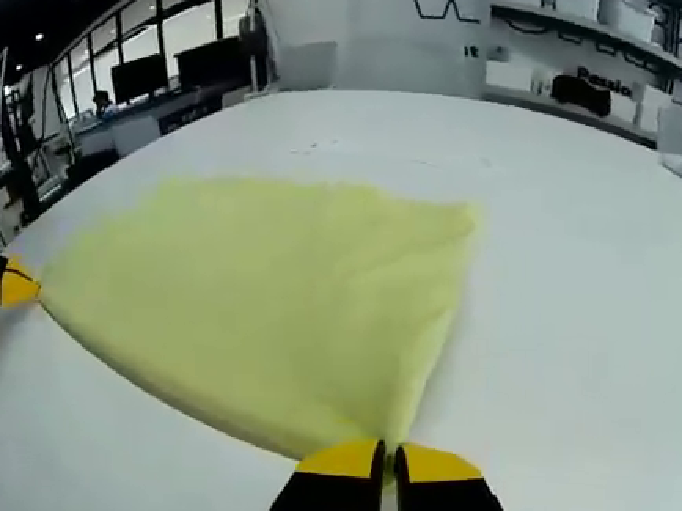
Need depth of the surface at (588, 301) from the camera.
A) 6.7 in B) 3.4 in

A

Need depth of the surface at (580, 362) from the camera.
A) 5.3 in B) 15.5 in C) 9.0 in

A

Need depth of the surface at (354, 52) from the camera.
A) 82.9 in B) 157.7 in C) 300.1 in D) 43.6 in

A

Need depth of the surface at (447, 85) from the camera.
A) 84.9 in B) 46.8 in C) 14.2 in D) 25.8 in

A

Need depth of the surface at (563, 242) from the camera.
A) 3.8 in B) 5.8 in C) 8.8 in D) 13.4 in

C

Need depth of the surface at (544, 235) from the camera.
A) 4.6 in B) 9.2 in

B

